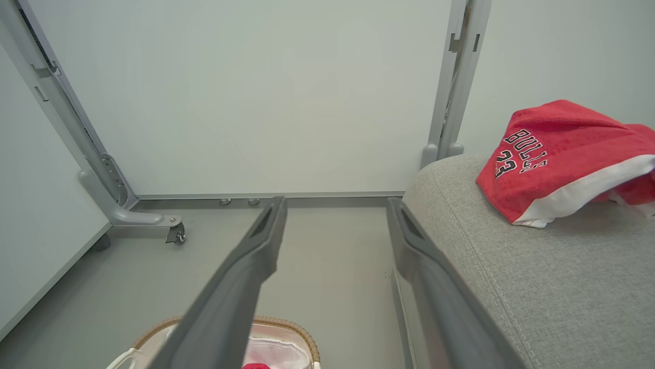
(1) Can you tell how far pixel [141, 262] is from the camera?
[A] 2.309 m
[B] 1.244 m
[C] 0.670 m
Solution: [C] 0.670 m
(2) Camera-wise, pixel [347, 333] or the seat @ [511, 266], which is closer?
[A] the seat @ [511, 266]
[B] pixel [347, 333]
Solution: [A] the seat @ [511, 266]
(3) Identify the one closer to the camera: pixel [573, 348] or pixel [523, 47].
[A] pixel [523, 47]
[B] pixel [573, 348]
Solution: [B] pixel [573, 348]
